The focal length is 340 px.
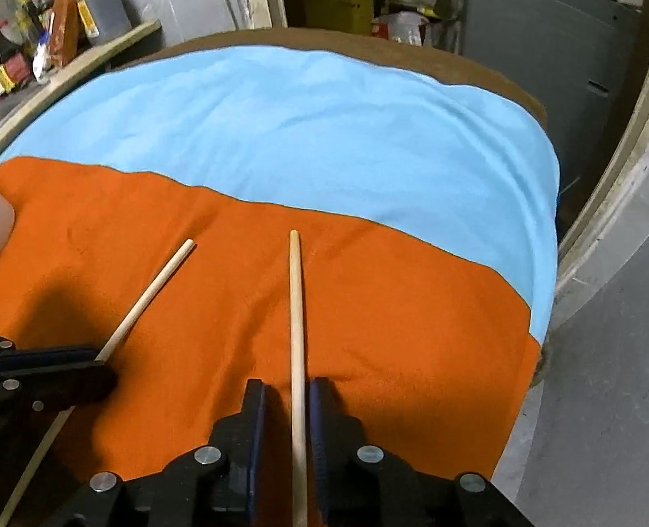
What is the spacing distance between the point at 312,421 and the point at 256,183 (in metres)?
0.123

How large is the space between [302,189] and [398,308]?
0.076 m

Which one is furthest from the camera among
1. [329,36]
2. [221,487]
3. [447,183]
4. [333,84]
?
[329,36]

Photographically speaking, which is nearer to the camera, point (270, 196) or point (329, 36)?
point (270, 196)

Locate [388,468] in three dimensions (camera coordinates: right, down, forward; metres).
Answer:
(0.017, 0.048, 0.070)

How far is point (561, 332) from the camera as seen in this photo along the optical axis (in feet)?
2.603

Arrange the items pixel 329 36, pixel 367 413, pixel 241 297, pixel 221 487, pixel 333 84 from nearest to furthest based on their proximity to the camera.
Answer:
pixel 221 487, pixel 367 413, pixel 241 297, pixel 333 84, pixel 329 36

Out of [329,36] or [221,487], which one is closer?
[221,487]

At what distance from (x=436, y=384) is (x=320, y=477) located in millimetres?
62

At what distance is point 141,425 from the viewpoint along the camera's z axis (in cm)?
10.8

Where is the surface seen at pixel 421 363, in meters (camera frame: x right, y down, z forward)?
(0.037, 0.037, 0.122)

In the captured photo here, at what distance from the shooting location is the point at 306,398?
116mm

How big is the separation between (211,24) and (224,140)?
53.9 centimetres

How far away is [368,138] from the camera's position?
0.182m

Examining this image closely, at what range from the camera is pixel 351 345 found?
0.126m

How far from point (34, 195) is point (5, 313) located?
0.107 metres

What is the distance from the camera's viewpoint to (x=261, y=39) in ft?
0.851

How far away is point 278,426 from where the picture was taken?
11.1 centimetres

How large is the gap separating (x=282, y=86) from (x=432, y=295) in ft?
0.561

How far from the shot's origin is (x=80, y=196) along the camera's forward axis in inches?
7.25

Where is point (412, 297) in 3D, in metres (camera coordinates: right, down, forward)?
(0.036, 0.013, 0.137)

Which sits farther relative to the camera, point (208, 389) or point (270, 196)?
point (270, 196)

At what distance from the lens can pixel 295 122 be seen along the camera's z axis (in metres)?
0.193
